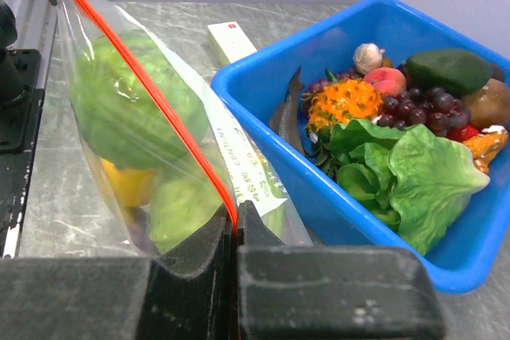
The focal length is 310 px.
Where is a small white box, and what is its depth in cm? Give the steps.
Pixel: (231, 46)
Edge pixels: (211, 48), (244, 32)
Size in pixels = sqrt((244 - 211)^2 + (48 - 32)^2) = 37 px
Actual size ≈ 6.4 cm
Depth = focal length * actual size / size in pixels = 310 * 6.4 / 37 = 53.6 cm
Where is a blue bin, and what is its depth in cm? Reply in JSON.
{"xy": [380, 21], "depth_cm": 51.1}
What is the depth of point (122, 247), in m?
0.336
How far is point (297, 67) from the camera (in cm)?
42.3
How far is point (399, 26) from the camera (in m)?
0.501
